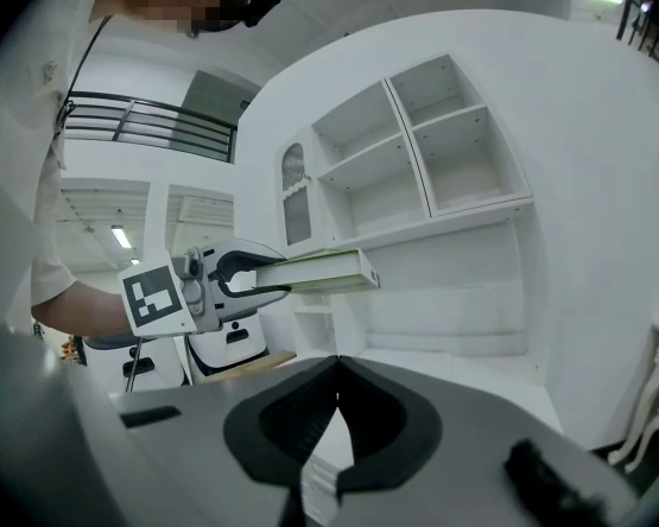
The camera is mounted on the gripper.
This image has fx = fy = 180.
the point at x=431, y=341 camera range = 0.668 meters
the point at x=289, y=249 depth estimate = 0.871 meters
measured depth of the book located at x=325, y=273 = 0.216 meters
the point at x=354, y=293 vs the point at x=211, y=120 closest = the point at x=354, y=293
